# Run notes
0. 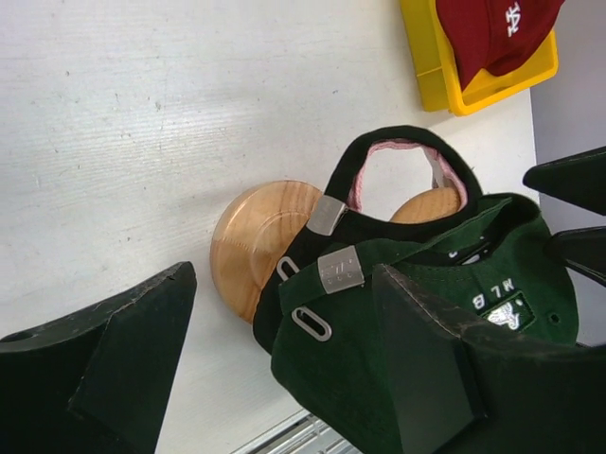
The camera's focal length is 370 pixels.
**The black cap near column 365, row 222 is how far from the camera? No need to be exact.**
19 cm.

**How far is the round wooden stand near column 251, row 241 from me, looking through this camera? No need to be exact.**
35 cm.

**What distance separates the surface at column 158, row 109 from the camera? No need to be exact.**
32 cm.

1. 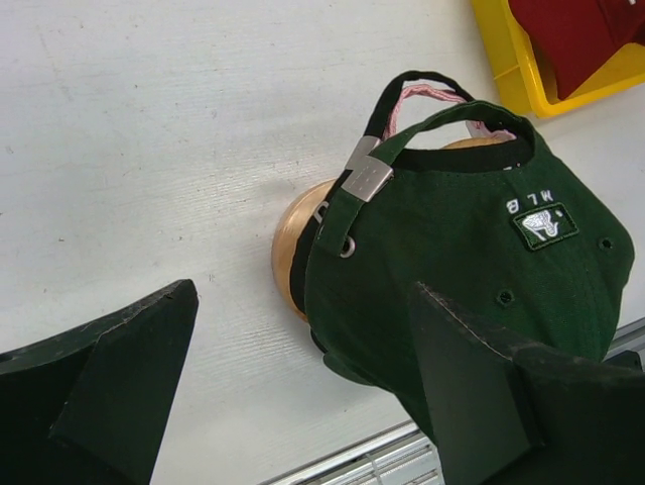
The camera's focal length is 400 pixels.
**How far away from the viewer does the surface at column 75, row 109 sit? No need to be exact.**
33 cm.

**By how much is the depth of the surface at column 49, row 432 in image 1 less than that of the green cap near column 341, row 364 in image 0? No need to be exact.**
12 cm.

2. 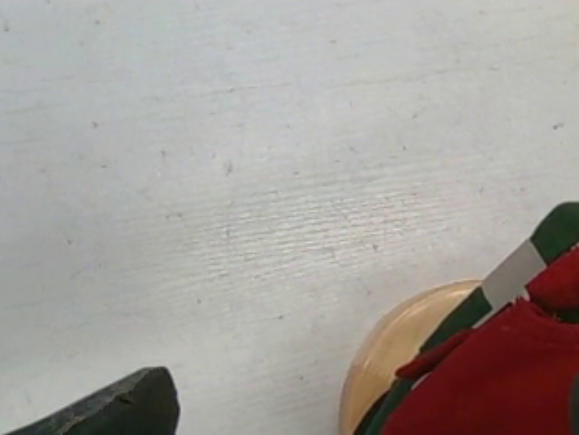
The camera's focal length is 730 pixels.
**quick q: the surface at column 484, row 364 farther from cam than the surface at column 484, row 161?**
No.

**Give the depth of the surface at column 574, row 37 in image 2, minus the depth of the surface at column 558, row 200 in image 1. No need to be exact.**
26 cm.

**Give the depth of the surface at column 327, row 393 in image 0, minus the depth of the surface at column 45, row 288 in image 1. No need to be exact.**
-13 cm.

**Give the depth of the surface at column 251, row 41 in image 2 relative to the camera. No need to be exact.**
41 cm.

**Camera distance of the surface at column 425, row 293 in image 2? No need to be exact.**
39 cm.

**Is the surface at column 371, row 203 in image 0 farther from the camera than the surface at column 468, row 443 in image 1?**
Yes.

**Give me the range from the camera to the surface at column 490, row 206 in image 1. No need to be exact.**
17 cm.

